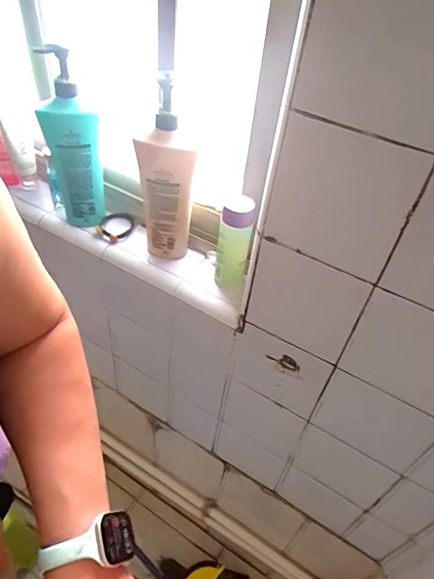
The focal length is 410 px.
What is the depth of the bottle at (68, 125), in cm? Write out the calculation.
Edges: (44, 44), (98, 224)
Actual span ≈ 29.9 cm
Span in pixels = √((98 - 44)² + (224 - 44)²) = 188 px
Depth = focal length × actual span / span in pixels = 410 × 29.9 / 188 = 65.2 cm
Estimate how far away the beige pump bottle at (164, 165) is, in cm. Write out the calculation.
Edges: (157, 73), (182, 257)
Actual span ≈ 27.6 cm
Span in pixels = √((182 - 157)² + (257 - 73)²) = 186 px
Depth = focal length × actual span / span in pixels = 410 × 27.6 / 186 = 60.8 cm
